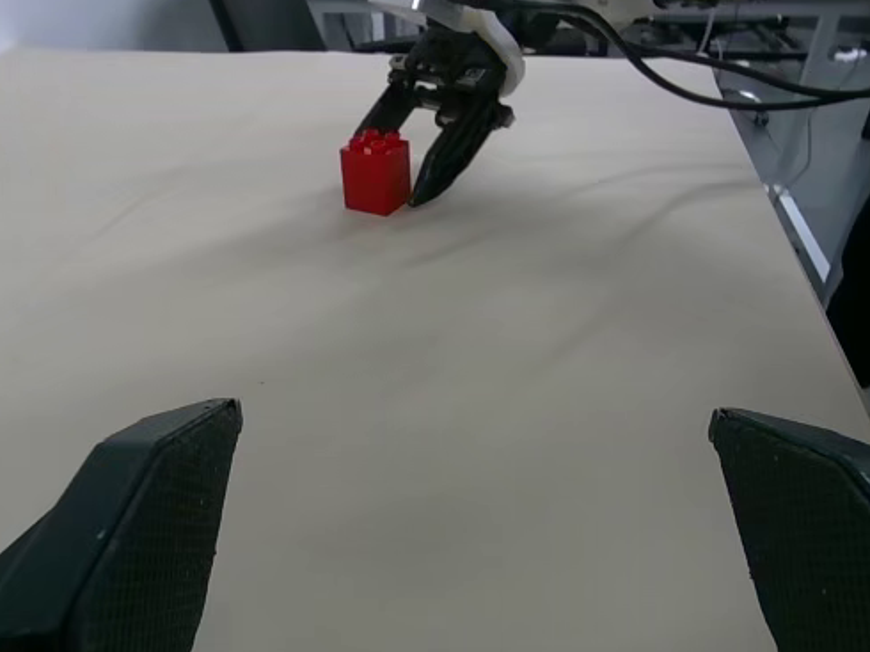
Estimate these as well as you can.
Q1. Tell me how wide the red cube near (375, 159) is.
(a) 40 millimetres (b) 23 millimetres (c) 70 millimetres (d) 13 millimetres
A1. (a) 40 millimetres

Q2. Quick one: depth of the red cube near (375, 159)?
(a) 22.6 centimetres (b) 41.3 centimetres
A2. (b) 41.3 centimetres

